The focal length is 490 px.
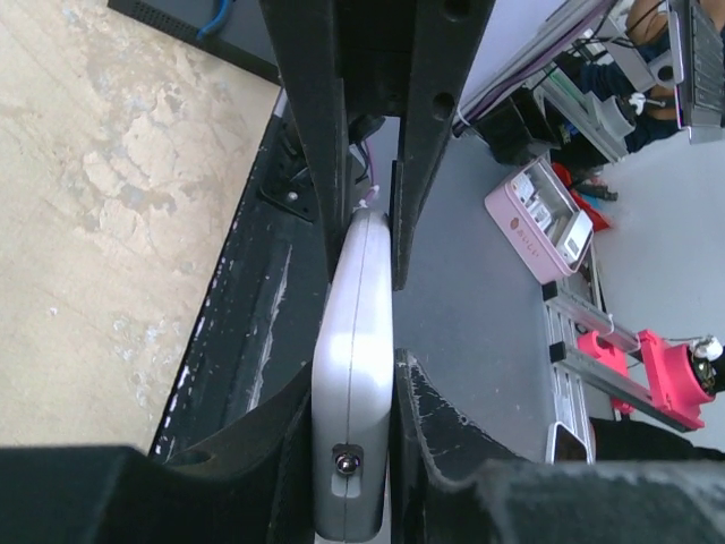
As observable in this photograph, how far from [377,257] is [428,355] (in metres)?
0.438

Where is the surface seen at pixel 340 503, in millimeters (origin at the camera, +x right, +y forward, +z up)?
(-5, 105, -50)

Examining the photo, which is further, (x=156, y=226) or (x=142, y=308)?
(x=156, y=226)

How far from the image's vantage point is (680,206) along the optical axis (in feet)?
8.999

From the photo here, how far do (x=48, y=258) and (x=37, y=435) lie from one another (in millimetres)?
127

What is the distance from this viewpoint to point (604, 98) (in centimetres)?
135.1

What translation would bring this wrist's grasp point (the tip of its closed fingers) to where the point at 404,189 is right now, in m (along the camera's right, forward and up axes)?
(0.015, 0.024, 0.055)

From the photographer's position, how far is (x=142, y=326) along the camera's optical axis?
39.3 cm

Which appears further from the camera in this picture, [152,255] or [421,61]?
[152,255]

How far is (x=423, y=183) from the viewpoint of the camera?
0.172m

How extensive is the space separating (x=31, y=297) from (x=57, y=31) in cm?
26.3

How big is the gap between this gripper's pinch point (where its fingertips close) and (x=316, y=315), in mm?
348

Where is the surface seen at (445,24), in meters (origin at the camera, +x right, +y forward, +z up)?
(0.023, 0.135, 0.069)

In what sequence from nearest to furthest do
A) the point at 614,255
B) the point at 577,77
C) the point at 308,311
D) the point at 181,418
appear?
the point at 181,418 → the point at 308,311 → the point at 577,77 → the point at 614,255

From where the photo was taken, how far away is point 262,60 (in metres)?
0.581

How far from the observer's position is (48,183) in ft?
1.299

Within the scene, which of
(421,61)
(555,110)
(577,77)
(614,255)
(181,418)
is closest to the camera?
(421,61)

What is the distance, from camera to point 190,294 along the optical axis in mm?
430

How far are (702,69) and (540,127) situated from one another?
34.6 cm

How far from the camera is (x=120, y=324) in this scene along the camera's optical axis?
1.259 feet

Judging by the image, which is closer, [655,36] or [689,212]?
[655,36]

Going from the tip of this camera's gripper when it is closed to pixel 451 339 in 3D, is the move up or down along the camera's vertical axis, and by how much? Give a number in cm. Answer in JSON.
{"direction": "down", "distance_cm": 5.9}

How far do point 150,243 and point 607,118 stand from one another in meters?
1.297

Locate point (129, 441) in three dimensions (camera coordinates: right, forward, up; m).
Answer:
(-0.166, 0.354, -0.121)

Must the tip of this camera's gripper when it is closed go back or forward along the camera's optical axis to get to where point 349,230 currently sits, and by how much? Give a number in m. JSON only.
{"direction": "forward", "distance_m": 0.028}

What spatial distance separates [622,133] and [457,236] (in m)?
0.913

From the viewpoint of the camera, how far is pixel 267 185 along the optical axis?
1.716ft
